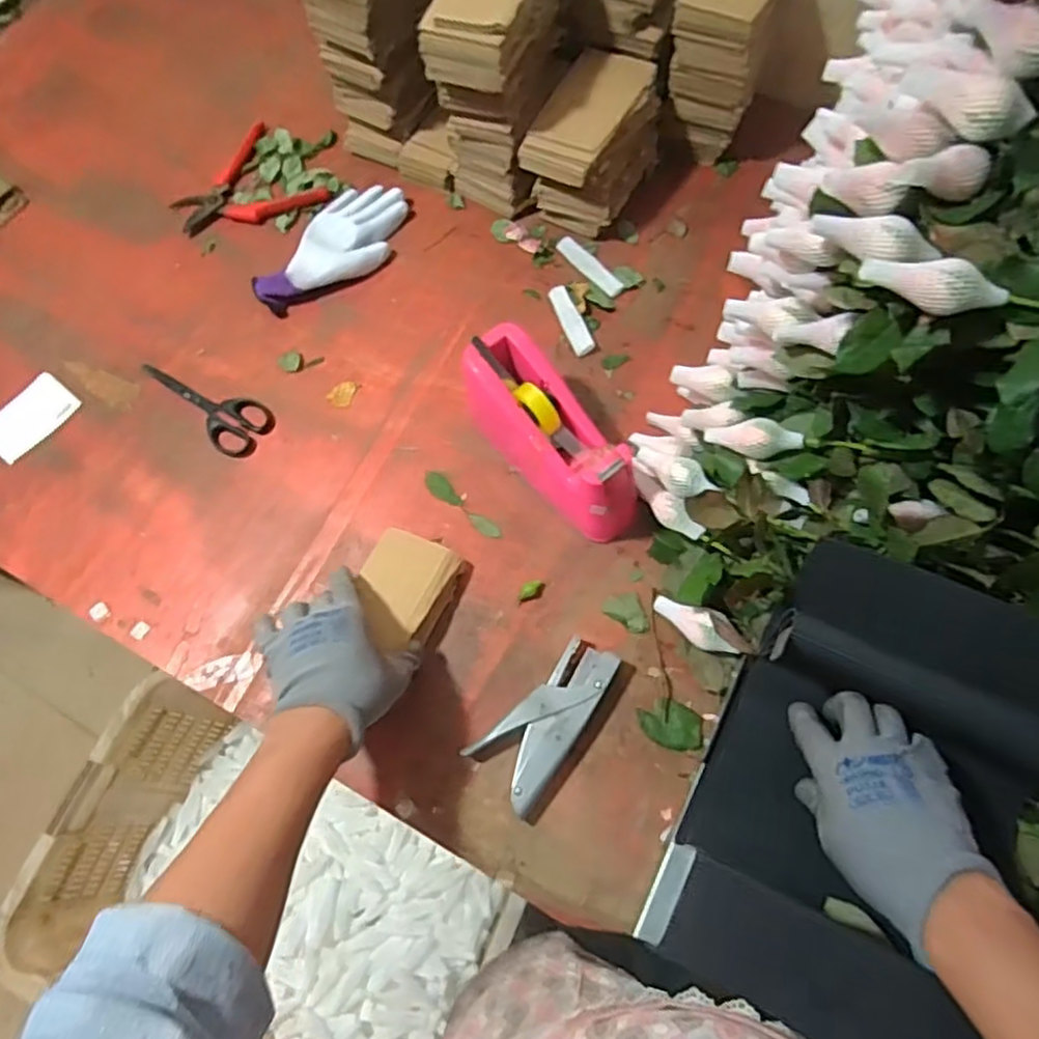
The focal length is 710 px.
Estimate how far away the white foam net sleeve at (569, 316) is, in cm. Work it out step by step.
Edges: (554, 287), (588, 354)
True span ≈ 8.3 cm
Apparent span = √((588 - 554)² + (354 - 287)²) = 75 px
Depth = focal length · true span / apparent span = 710 · 8.3 / 75 = 78.6 cm
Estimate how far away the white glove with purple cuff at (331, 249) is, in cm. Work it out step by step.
Edges: (400, 188), (275, 314)
True span ≈ 20.3 cm
Apparent span = √((400 - 275)² + (314 - 188)²) = 177 px
Depth = focal length · true span / apparent span = 710 · 20.3 / 177 = 81.4 cm
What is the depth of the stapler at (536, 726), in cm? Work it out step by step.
Edges: (577, 638), (520, 819)
True span ≈ 16.5 cm
Apparent span = √((577 - 520)² + (819 - 638)²) = 190 px
Depth = focal length · true span / apparent span = 710 · 16.5 / 190 = 61.7 cm
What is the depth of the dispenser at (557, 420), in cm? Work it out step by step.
Edges: (468, 343), (632, 526)
True span ≈ 22.9 cm
Apparent span = √((632 - 468)² + (526 - 343)²) = 246 px
Depth = focal length · true span / apparent span = 710 · 22.9 / 246 = 66.1 cm
